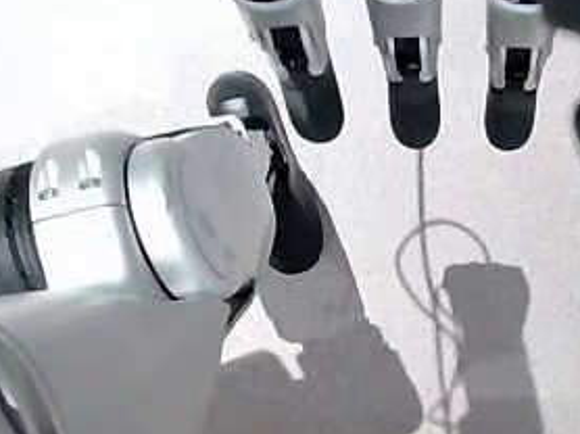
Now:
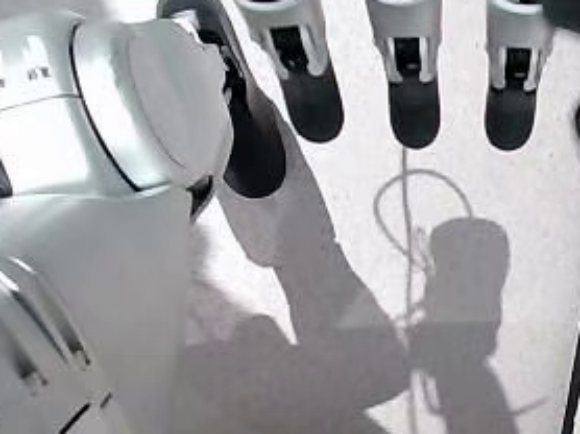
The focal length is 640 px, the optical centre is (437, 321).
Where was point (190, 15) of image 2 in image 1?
[240, 106]
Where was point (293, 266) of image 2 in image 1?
[324, 338]
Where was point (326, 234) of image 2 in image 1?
[355, 300]
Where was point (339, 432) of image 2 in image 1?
out of view
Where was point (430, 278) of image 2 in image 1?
[461, 351]
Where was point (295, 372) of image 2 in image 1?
out of view
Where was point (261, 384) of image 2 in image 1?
out of view
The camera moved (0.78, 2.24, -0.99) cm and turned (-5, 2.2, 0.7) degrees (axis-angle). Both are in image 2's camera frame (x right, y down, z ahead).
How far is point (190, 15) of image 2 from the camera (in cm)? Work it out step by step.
Match in image 1: (240, 106)
Lens distortion: too large to triangulate
Estimated depth ≈ 61.6 cm
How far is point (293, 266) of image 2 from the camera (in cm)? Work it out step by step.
Match in image 1: (324, 338)
Lens distortion: small
With the camera's turn undone = (324, 338) rotated by (5, -2.2, -0.7) degrees = (298, 284)
Disparity in y = 284 − 266 = 18 px
Pixels from centre = 284 − 321 = -37 px
Depth = (focal length × move down − pixels from centre × move ahead) ÷ disparity = (640 × 2.24 − (-37) × (-0.99)) ÷ 18 = (1433.6 − 36.63) ÷ 18 = 1396.97 ÷ 18 = 77.6 cm
